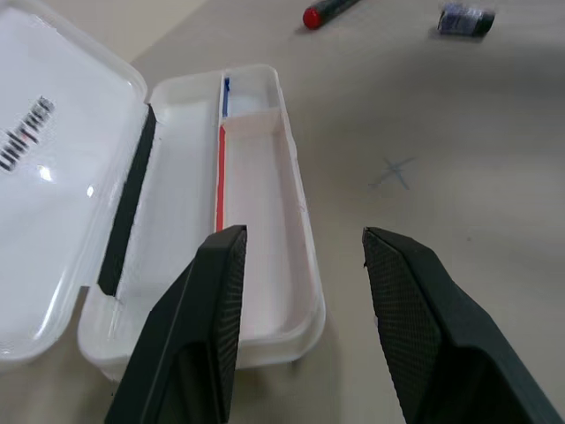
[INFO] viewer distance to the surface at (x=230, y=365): 2.8 inches
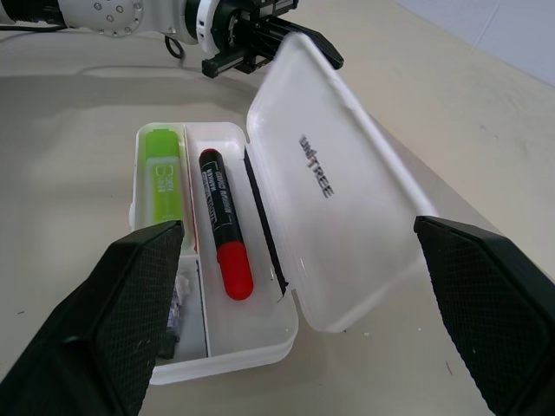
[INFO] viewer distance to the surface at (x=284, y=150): 9.0 inches
